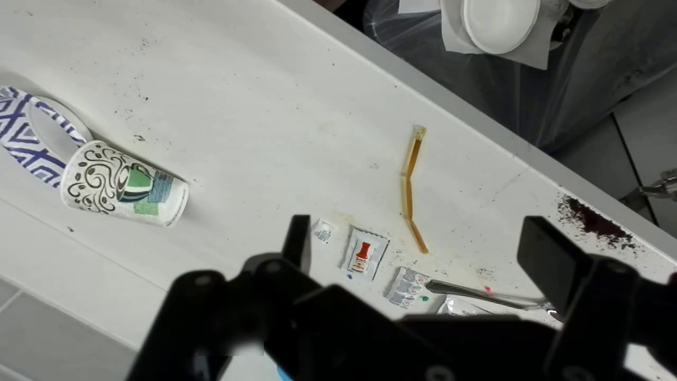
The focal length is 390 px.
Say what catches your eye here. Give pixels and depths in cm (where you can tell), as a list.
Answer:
- paper cup (125, 186): 45.5 cm
- sauce packet (364, 255): 46.2 cm
- bent brown strip (408, 196): 38.6 cm
- bin (460, 87)

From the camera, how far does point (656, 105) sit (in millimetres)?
562

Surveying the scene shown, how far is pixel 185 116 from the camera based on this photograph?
413 mm

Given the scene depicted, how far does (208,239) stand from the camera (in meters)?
0.55

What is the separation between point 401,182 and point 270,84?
0.507 feet

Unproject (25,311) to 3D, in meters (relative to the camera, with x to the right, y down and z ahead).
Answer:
(-0.653, 0.247, 0.801)

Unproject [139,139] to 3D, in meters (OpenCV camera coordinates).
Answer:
(-0.239, -0.062, 0.460)

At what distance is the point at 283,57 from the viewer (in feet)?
1.09

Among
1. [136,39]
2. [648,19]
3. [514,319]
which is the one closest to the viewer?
[514,319]

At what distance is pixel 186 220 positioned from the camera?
537 millimetres

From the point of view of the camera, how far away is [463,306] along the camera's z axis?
0.47 metres

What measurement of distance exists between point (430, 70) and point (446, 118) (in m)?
0.38

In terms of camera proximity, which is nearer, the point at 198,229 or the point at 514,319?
the point at 514,319

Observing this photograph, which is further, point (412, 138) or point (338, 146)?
point (338, 146)

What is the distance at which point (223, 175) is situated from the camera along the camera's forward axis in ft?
1.49

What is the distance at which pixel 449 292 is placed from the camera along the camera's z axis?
1.511 feet

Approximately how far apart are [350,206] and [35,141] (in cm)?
38.8

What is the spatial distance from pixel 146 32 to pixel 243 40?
0.10m
